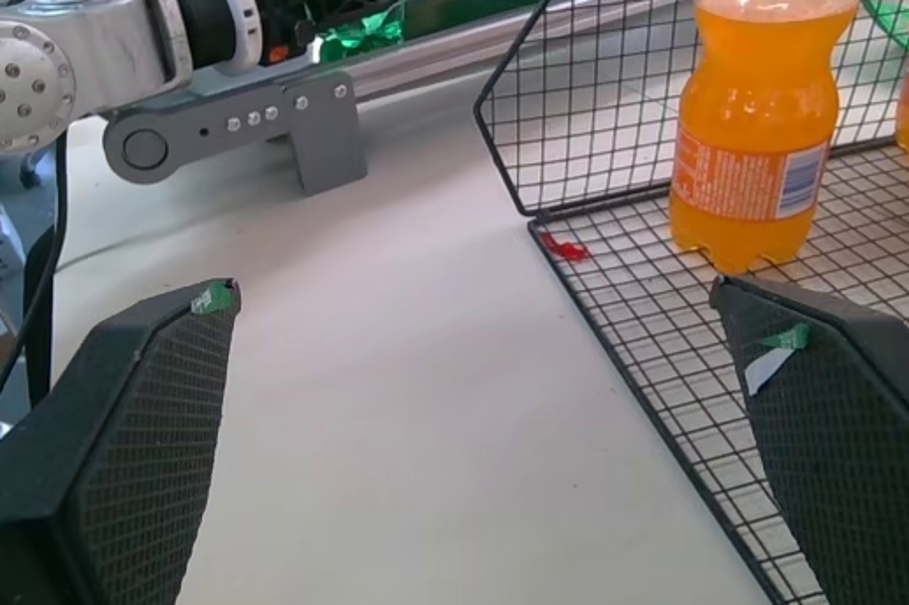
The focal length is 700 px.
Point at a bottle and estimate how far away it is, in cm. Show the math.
Pixel: (760, 104)
Opposite edges: (703, 58), (833, 82)
Apparent size = sqrt((833 - 703)^2 + (82 - 58)^2) = 132 px
Actual size ≈ 5.0 cm
Depth = focal length * actual size / apparent size = 700 * 5.0 / 132 = 26.5 cm
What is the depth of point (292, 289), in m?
0.344
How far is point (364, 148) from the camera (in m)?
0.458
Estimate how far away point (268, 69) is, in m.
0.382
